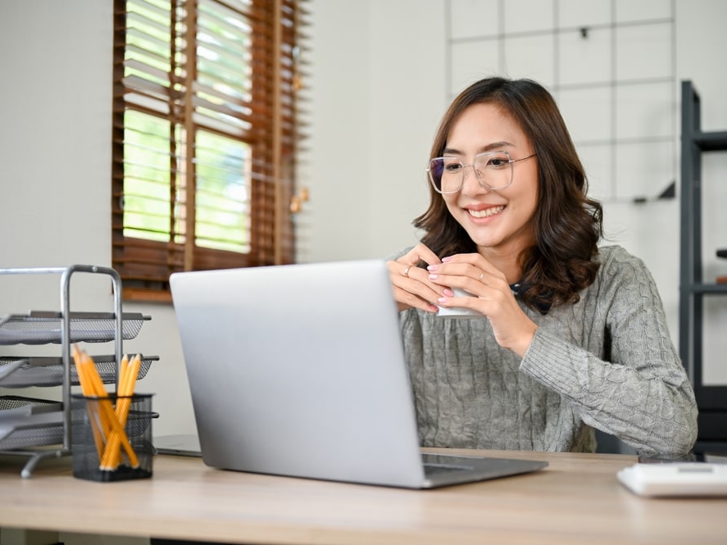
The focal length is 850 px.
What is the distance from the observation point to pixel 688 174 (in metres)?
2.42

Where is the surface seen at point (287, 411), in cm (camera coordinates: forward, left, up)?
(95, 8, -15)

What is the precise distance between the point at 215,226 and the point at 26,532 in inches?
48.1

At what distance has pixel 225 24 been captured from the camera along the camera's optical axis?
2276 millimetres

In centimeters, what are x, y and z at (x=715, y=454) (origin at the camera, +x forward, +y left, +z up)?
(122, -51, -26)

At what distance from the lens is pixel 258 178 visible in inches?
95.8

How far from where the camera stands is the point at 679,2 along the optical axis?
107 inches

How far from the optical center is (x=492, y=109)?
1547 mm

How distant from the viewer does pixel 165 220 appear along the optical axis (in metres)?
1.97

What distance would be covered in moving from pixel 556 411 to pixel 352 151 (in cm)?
162

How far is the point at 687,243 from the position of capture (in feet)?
7.89

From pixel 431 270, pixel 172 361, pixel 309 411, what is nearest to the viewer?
pixel 309 411

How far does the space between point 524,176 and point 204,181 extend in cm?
97

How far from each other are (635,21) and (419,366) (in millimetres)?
1689

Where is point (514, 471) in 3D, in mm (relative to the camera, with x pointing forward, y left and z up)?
(954, -170, -225)

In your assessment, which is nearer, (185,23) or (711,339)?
(185,23)

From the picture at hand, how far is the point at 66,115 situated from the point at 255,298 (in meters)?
0.80

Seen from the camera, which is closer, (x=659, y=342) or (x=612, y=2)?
(x=659, y=342)

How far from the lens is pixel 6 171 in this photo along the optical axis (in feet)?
4.62

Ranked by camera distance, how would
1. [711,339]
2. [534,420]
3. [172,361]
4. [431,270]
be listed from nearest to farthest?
1. [431,270]
2. [534,420]
3. [172,361]
4. [711,339]

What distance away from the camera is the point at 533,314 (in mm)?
1545

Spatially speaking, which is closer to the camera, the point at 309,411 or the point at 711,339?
the point at 309,411

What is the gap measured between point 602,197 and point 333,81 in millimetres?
962
